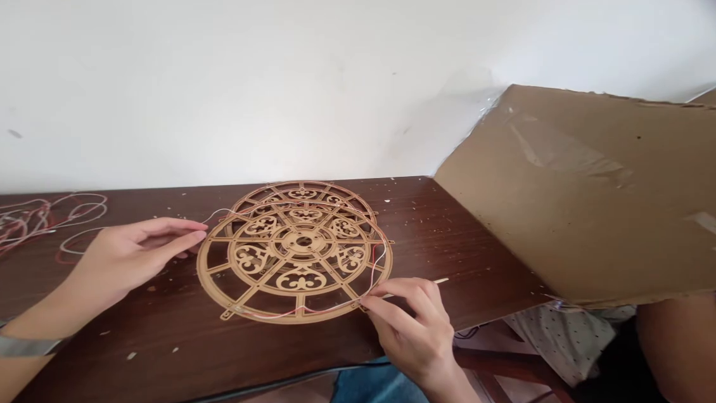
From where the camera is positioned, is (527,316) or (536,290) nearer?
(536,290)

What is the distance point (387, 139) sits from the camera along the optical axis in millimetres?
423

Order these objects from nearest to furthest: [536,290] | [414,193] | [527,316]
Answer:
[536,290], [414,193], [527,316]

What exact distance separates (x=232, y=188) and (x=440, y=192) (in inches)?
18.72

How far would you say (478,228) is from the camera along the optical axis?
44.8 centimetres

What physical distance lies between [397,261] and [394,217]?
12.0cm

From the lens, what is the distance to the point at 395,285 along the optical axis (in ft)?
0.719

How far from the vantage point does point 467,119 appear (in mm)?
437

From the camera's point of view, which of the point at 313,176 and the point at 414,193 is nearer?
the point at 313,176

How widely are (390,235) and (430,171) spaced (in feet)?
0.947

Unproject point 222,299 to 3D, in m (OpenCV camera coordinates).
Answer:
(-0.141, 0.136, 0.198)

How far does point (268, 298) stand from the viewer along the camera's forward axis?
0.339 meters

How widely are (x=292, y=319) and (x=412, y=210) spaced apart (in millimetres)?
335

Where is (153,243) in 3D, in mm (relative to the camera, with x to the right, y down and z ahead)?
(-267, 72, 242)

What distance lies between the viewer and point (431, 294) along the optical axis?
0.725ft

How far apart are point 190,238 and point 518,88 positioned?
0.601 meters

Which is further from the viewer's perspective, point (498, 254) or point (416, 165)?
point (416, 165)

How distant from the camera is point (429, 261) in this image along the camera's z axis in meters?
0.352

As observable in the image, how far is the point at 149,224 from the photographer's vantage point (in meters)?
0.224

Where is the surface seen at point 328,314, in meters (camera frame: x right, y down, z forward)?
(-0.030, 0.151, 0.201)

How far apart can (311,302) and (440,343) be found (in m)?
0.153

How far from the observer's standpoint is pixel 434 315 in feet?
0.659

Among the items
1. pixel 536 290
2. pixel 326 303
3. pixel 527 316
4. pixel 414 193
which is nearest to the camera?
pixel 326 303
